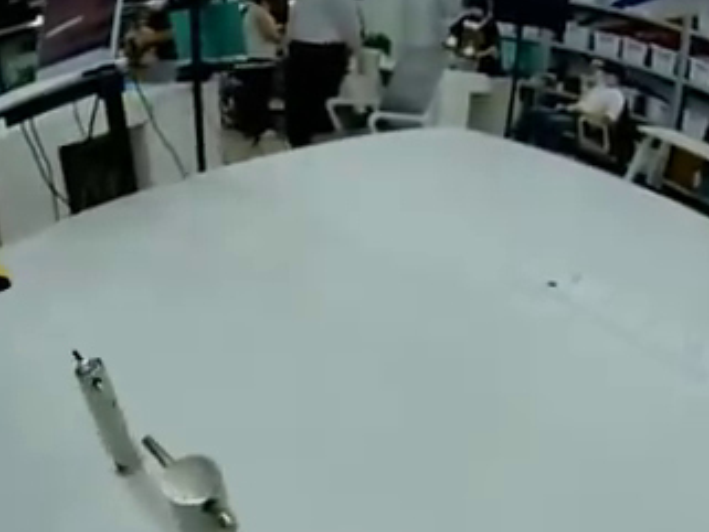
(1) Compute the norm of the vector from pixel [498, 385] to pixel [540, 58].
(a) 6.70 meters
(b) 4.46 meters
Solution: (b) 4.46 meters
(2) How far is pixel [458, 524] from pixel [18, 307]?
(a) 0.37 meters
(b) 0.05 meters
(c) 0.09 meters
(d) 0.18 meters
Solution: (a) 0.37 meters
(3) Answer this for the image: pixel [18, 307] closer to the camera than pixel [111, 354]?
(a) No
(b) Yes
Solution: (a) No
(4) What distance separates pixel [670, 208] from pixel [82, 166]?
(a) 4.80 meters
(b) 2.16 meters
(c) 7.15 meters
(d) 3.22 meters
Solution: (b) 2.16 meters
